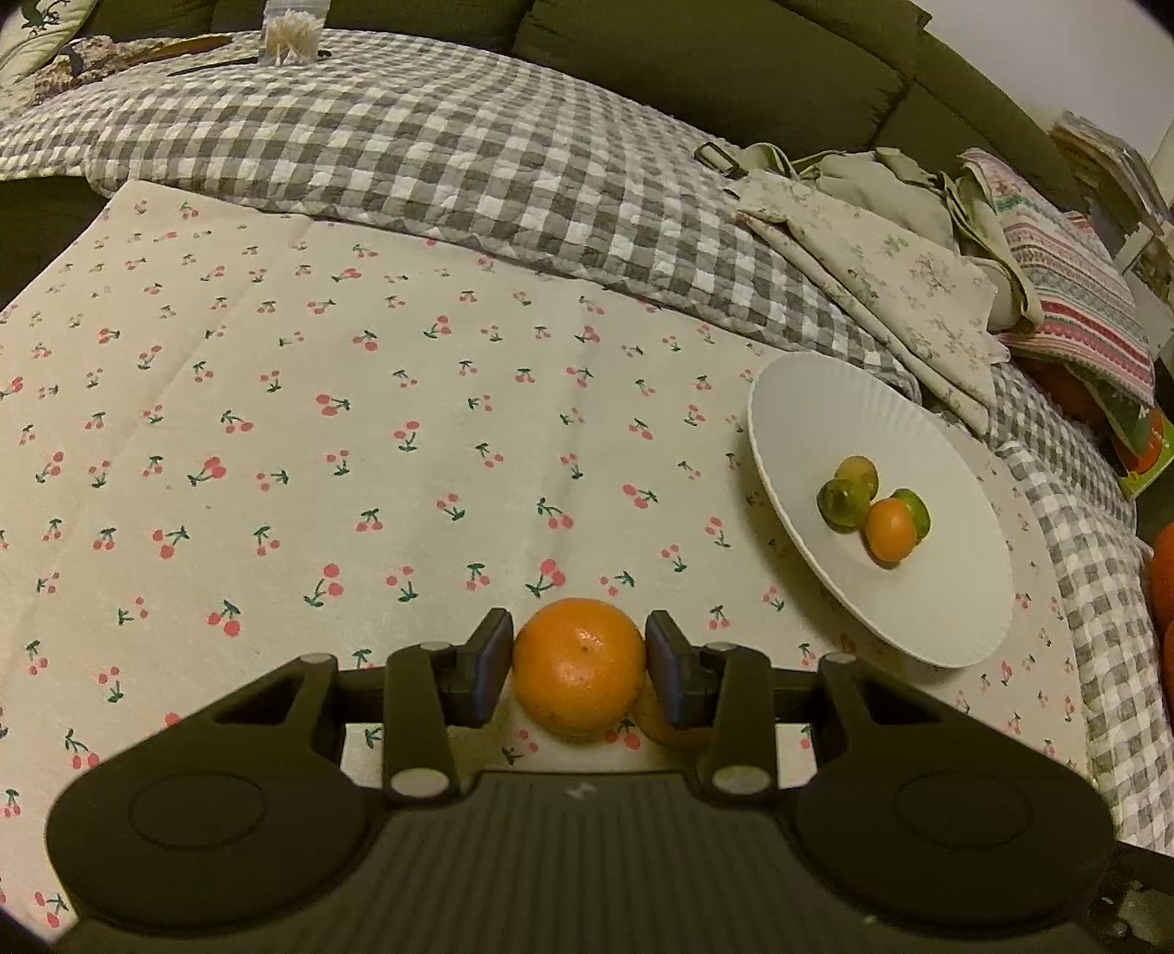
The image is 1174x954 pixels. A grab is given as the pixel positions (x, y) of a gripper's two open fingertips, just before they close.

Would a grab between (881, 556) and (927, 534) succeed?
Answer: No

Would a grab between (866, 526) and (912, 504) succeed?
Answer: Yes

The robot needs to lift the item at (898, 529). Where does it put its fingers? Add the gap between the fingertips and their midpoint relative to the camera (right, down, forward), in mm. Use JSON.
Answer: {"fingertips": [[867, 534], [914, 503]], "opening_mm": 61, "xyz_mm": [176, 14, 273]}

